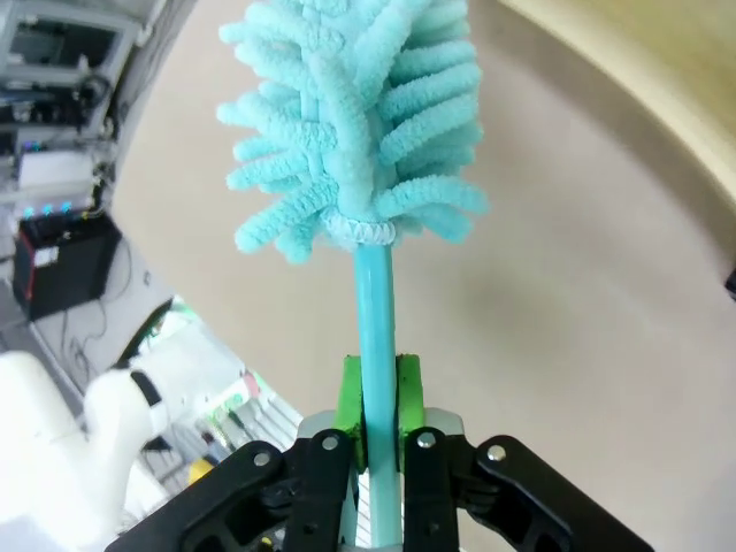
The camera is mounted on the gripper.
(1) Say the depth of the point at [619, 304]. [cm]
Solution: about 29.7 cm
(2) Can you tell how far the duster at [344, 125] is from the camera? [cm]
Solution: about 9.1 cm
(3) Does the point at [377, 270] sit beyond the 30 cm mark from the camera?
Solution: nope
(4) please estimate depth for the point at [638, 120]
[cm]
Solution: about 25.7 cm
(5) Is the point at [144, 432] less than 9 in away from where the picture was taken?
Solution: nope
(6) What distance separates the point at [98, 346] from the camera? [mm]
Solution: about 2067 mm
